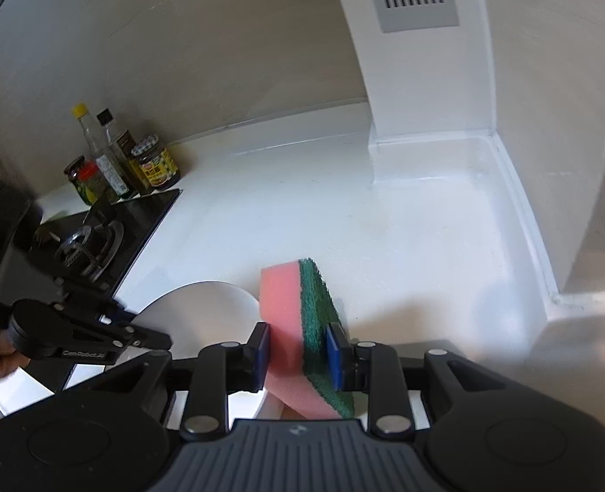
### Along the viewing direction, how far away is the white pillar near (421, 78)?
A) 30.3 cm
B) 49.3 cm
A

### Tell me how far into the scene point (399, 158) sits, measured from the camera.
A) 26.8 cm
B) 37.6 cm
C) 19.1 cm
B

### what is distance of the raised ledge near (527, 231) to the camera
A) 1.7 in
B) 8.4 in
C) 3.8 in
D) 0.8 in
B

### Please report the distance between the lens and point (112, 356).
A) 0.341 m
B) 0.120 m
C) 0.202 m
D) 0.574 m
C

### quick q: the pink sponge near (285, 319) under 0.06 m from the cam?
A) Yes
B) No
B

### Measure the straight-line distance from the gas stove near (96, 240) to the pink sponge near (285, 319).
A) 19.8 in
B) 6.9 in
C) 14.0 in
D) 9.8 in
A

